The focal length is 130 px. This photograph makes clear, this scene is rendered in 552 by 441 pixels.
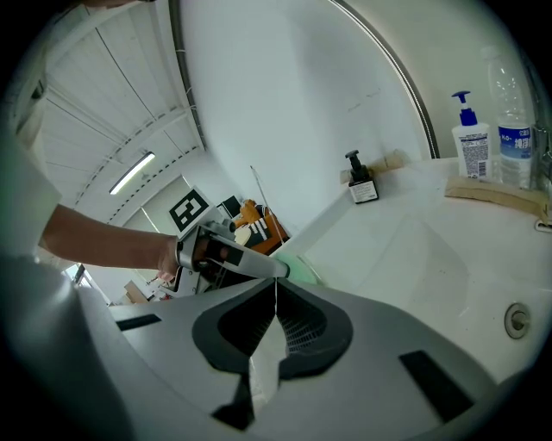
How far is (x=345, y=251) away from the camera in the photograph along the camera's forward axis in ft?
0.772

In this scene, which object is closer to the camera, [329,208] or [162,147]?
[329,208]

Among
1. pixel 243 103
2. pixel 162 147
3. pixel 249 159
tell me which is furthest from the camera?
pixel 162 147

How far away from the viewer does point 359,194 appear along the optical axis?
31.4cm

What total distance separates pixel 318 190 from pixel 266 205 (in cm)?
108.9

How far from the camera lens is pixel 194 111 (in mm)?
1659

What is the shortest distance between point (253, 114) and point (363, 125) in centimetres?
64.4

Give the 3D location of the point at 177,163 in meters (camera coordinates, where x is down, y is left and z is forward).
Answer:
(-1.485, 2.653, 2.859)

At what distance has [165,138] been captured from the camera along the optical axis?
185.2 cm

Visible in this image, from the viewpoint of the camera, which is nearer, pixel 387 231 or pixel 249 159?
pixel 387 231

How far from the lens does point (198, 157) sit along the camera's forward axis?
9.864 feet

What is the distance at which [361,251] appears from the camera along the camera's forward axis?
21.2 centimetres

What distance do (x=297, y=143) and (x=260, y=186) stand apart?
2.943 ft

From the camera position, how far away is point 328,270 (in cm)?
22.2

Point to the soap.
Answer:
[300,268]

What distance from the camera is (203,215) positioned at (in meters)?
0.155

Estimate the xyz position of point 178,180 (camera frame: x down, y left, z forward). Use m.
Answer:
(-1.037, 2.666, 2.991)

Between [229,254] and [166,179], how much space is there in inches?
161.50
